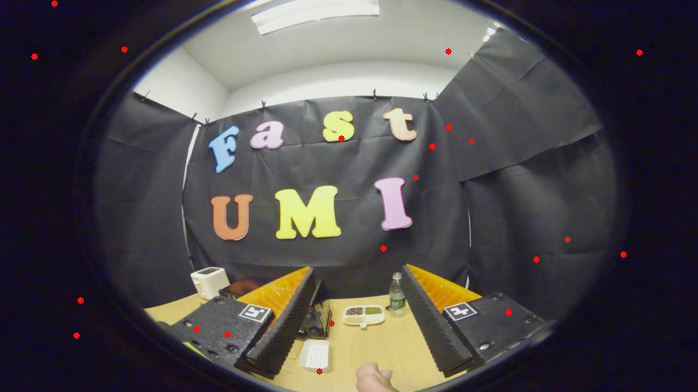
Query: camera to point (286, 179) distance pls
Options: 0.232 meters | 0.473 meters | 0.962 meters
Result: 0.962 meters
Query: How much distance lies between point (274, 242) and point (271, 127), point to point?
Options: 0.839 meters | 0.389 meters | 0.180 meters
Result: 0.839 meters
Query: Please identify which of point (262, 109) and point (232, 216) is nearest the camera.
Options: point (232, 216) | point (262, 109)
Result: point (232, 216)
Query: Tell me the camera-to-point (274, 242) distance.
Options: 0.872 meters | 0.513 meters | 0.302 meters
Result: 0.872 meters
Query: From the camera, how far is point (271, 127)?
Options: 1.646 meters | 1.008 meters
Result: 1.008 meters
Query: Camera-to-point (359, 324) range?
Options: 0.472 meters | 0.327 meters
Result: 0.472 meters
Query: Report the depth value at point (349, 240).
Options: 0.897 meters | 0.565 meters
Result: 0.897 meters
